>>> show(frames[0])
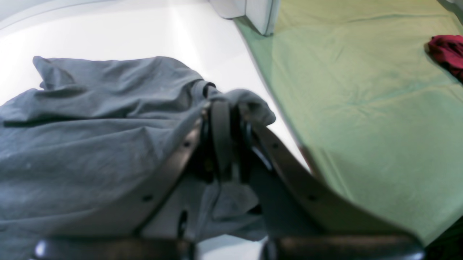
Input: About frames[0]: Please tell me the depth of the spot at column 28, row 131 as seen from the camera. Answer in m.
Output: about 0.266 metres
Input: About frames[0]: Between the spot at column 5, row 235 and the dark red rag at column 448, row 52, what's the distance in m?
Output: about 0.809 metres
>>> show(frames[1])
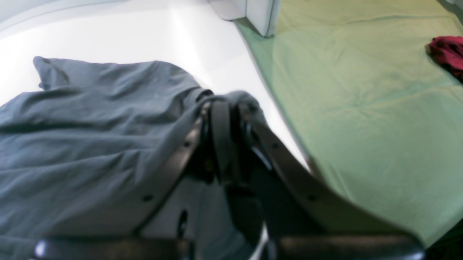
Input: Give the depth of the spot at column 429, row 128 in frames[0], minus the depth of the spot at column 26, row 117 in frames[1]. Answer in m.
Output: 0.065 metres
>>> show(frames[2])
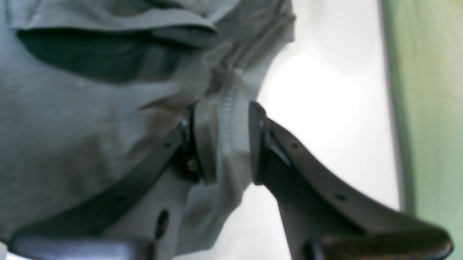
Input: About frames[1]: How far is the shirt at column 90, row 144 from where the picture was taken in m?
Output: about 0.261 metres
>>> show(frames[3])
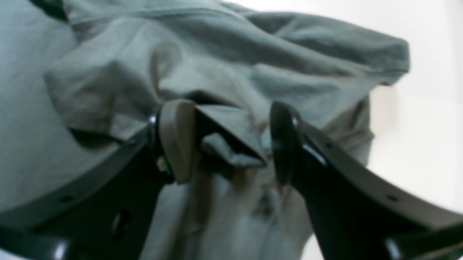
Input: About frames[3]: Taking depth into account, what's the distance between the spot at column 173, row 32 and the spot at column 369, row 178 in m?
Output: about 0.139 metres
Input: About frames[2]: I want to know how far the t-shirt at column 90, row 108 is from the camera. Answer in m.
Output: about 0.122 metres
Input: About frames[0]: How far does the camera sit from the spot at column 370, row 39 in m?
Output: about 0.481 metres
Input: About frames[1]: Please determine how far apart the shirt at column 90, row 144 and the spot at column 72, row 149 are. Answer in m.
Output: about 0.022 metres
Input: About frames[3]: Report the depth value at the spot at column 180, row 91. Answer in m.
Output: about 0.123 metres
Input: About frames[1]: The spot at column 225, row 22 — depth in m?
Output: about 0.500 metres
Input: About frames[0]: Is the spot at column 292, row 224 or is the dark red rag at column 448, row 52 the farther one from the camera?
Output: the dark red rag at column 448, row 52
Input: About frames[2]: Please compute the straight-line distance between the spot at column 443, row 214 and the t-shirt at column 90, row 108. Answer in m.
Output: about 0.315 metres
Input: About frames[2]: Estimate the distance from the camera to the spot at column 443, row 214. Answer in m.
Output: about 0.189 metres
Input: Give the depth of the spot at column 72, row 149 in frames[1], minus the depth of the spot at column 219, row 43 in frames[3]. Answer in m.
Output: 0.119 metres
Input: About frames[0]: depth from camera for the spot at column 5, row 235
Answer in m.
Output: about 0.199 metres
